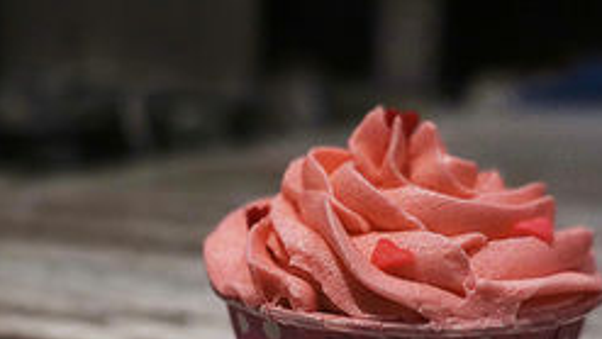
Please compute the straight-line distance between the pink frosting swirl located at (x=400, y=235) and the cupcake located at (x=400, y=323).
1.8 cm.
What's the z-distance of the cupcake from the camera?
15.6 cm.
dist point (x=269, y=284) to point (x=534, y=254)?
4.7 cm.
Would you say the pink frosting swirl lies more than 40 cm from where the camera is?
No.
